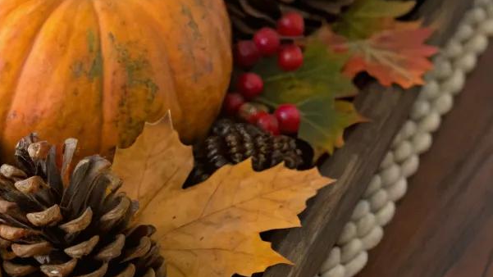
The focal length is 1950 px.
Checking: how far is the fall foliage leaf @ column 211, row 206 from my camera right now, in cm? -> 89.1 centimetres
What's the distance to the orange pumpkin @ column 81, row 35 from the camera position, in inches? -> 35.4 inches
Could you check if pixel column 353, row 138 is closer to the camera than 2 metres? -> Yes
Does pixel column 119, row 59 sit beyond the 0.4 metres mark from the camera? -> Yes
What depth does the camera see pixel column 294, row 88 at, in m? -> 0.978 metres
